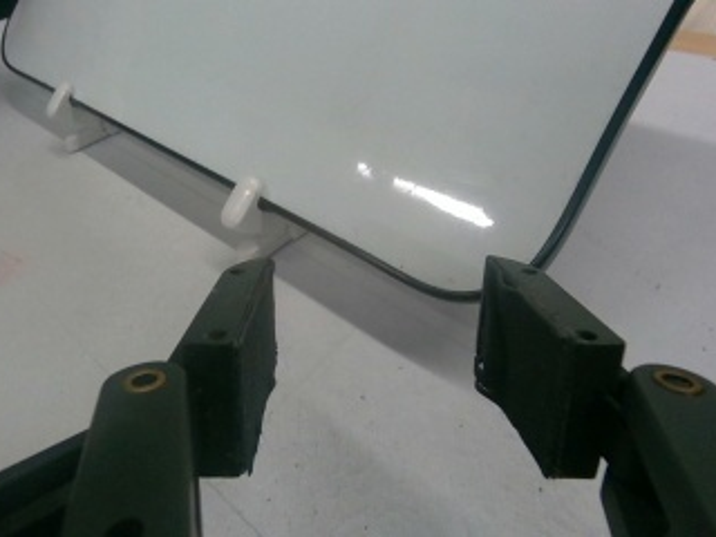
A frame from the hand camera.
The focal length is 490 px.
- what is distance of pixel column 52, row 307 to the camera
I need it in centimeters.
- 20.5 centimeters
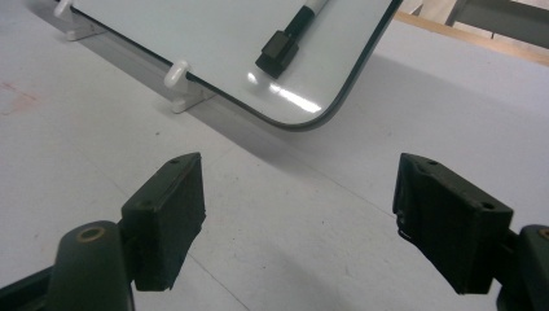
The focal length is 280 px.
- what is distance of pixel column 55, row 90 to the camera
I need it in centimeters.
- 23.2 centimeters
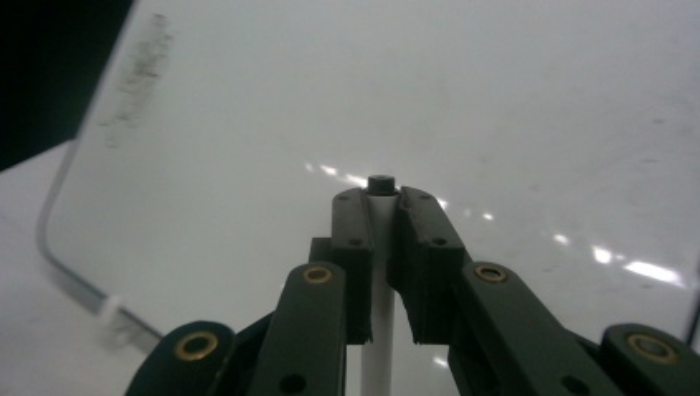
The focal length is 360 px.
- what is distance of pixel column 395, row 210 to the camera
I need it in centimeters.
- 10.9 centimeters
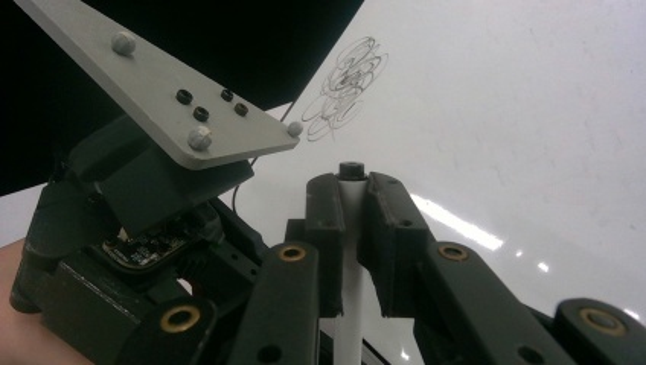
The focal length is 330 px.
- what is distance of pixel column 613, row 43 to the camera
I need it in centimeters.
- 20.8 centimeters
